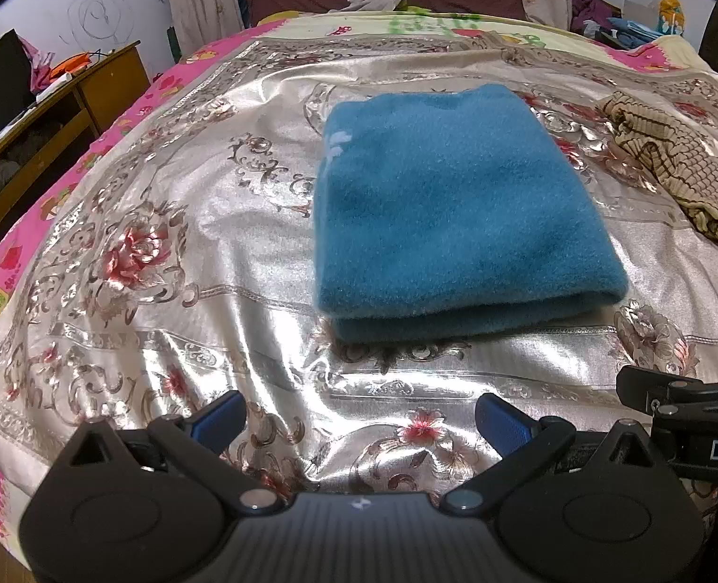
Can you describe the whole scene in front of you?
My open black gripper is facing a bed covered with a shiny, silvery-beige bedspread with red flowers, and a folded blue cloth rests on it. A patterned tan cloth lies to the right, and part of another black device shows at the right edge. A wooden desk with things on it stands on the left, and more fabric and assorted items are at the far side of the bed.
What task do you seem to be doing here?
I seem to be folding a blue towel or blanket on a bed.
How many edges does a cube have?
A cube has twelve edges.
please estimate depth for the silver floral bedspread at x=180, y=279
That's 0.269 m.
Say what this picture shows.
A folded, fuzzy blue cloth lies on a shiny bedspread with a floral pattern, with the open jaws of a black gripper in the foreground.
